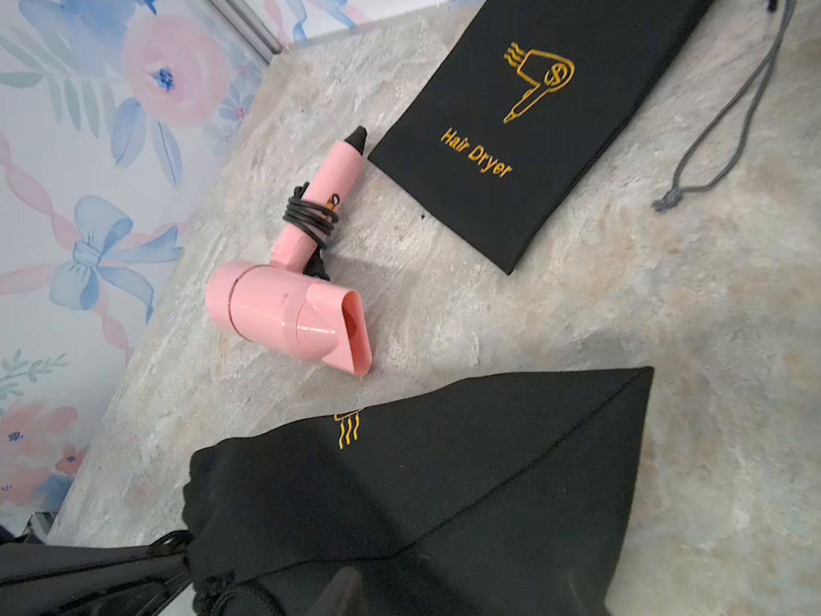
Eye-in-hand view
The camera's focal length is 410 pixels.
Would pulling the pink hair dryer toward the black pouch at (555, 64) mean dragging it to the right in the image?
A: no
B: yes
B
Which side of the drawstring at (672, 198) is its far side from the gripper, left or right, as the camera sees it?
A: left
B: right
B
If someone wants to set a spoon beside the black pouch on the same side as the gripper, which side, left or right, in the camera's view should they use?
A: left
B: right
A
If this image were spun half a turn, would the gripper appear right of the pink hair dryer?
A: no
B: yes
A
